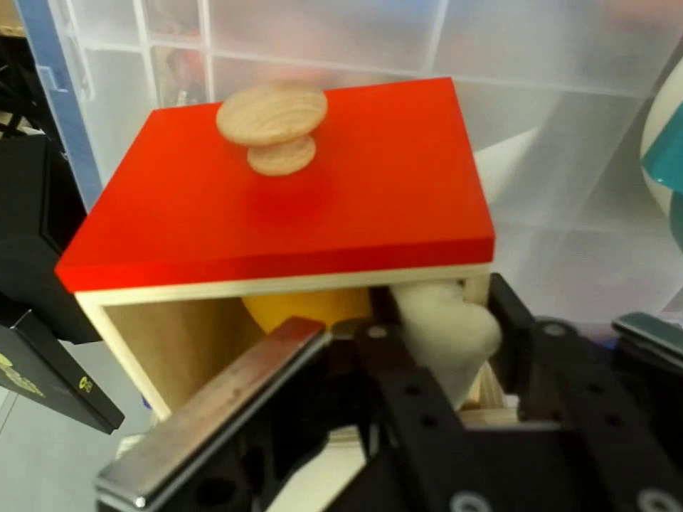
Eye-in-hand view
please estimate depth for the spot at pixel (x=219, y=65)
That's 0.200 m.
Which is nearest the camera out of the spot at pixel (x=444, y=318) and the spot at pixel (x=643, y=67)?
The spot at pixel (x=444, y=318) is the nearer one.
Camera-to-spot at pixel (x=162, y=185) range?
About 0.158 m.
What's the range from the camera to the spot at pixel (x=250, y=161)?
Roughly 0.156 m.
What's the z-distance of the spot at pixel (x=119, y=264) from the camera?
It's about 0.134 m away.
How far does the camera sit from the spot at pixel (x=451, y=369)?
Close to 0.103 m.
